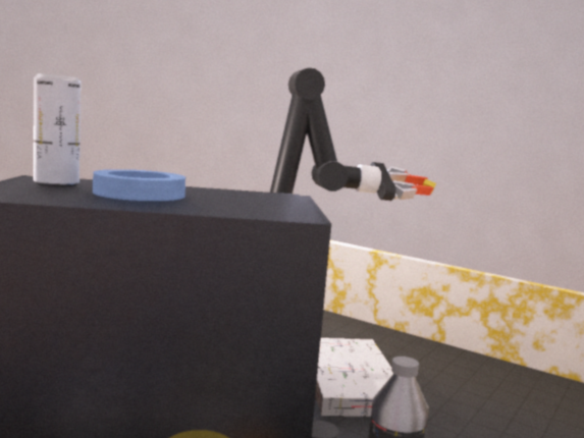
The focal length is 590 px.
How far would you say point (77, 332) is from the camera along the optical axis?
2.018 feet

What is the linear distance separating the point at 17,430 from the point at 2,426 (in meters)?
0.016

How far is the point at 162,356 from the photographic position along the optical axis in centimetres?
62.6

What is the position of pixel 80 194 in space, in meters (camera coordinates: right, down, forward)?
(-0.246, -0.029, 0.684)

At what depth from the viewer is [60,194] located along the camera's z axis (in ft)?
2.205

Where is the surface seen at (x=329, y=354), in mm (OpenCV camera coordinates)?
(68, 244, 1046)

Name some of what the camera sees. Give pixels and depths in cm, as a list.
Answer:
- box (350, 376): 96.3 cm
- bottle (397, 423): 65.2 cm
- can (56, 130): 70.8 cm

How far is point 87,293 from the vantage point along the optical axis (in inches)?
23.97

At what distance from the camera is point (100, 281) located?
60.8cm

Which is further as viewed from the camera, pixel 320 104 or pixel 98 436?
pixel 320 104

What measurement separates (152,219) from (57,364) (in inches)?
7.34

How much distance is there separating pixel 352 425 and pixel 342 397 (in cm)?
4.2

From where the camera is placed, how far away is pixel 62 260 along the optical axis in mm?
601

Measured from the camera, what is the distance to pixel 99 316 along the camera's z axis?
0.614 metres

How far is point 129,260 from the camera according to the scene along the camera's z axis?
1.989 ft

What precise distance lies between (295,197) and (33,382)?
0.397 metres

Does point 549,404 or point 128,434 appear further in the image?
point 549,404

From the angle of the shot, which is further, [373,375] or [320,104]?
[320,104]
